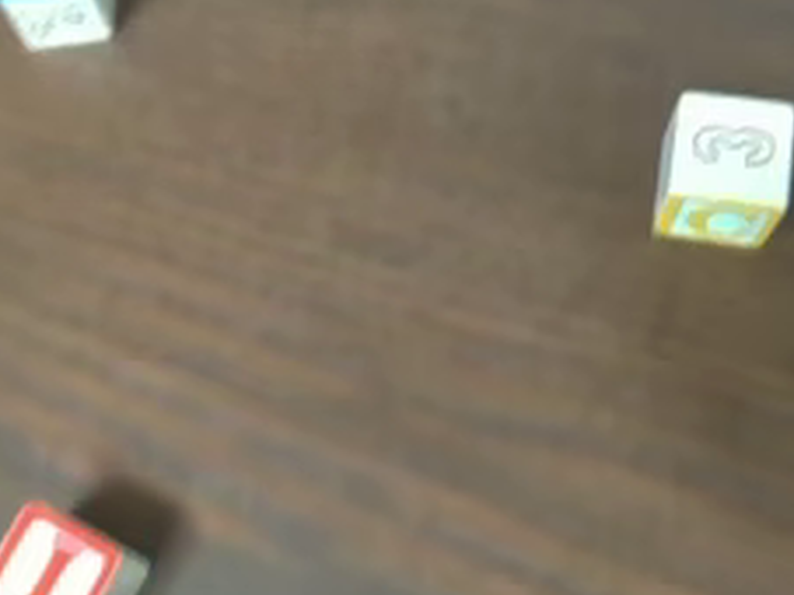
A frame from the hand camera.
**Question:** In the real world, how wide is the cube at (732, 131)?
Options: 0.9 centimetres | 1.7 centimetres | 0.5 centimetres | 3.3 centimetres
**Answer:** 3.3 centimetres

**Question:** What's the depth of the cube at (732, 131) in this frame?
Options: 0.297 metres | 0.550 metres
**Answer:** 0.297 metres

